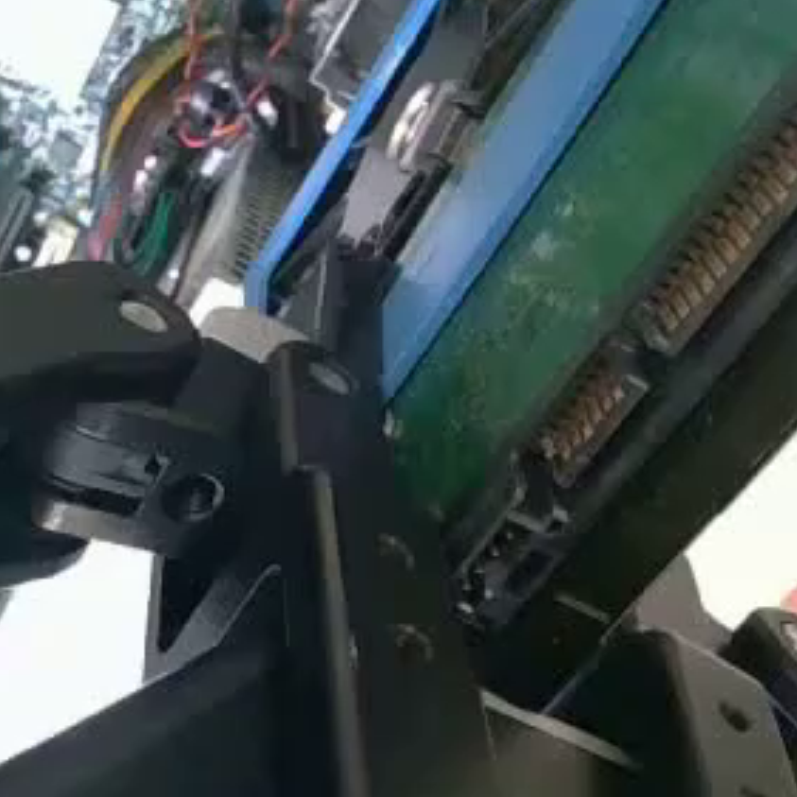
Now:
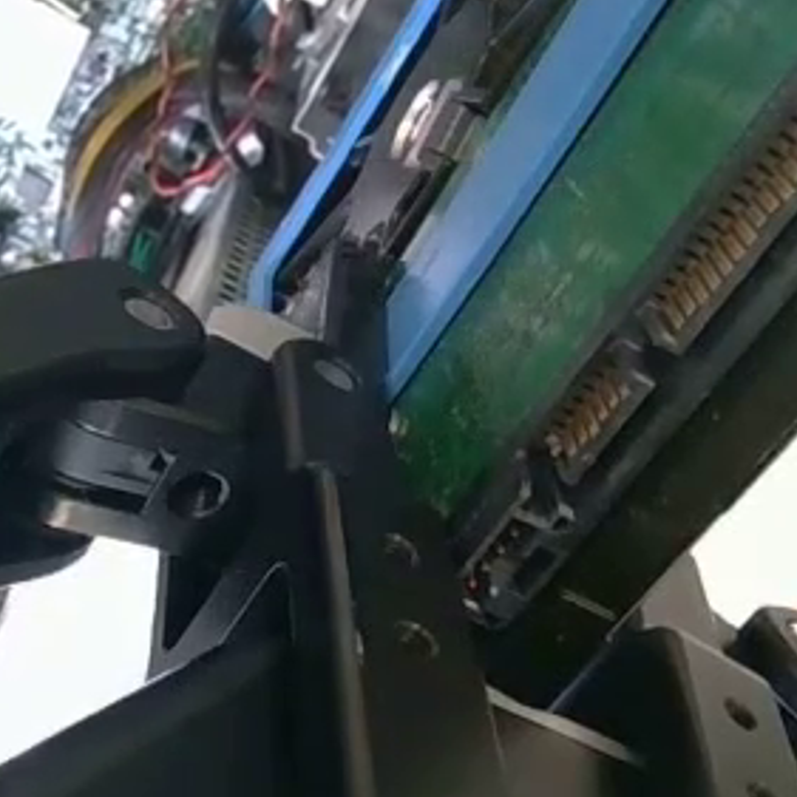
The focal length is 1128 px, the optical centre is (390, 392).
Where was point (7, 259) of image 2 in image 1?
[39, 218]
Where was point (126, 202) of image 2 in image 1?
[150, 164]
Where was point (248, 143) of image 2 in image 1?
[264, 107]
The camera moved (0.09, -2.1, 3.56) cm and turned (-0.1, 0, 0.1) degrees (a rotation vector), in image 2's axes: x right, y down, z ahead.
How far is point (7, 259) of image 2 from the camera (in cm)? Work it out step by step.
In image 1: (39, 218)
Lens distortion: small
Corrected for the turn = (39, 218) rotated by (0.1, 0, -0.1) degrees = (39, 217)
Parallax in y = 217 - 259 = -42 px
Pixels from centre = 217 - 392 = -175 px
Depth = (focal length · move down - pixels from centre · move ahead) / parallax = (1128 · (-2.1) - (-175) · 3.56) / (-42) = (-2368.8 - (-623)) / (-42) = -1745.8 / (-42) = 41.6 cm
